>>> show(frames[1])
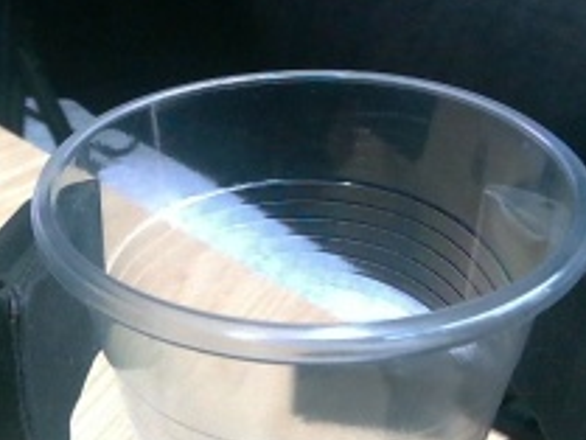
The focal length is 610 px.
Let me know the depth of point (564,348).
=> Approximately 3.3 inches.
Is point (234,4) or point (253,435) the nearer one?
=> point (253,435)
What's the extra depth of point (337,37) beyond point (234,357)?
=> Approximately 41.6 inches.
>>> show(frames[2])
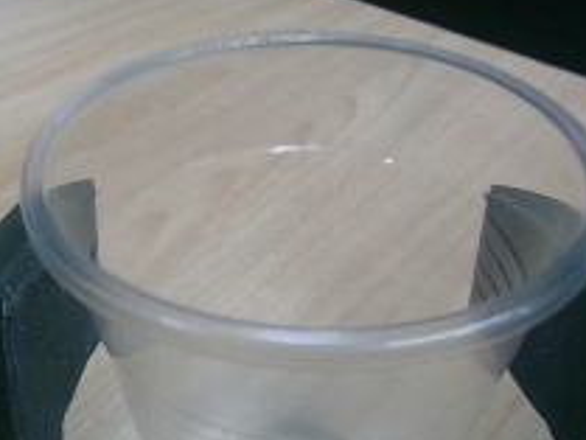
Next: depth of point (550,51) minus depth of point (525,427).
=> 36.3 inches more distance.
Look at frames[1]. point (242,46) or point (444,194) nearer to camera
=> Point (444,194) is the nearer one.
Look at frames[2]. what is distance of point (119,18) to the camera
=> 13.2 inches or so.
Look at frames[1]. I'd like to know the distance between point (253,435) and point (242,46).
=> 47.8 inches or so.
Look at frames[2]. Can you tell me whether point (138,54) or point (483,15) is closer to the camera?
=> Point (138,54) is the nearer one.
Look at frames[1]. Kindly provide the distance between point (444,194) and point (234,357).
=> ~2.7 inches
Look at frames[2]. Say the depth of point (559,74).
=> Point (559,74) sits about 12.8 inches away.
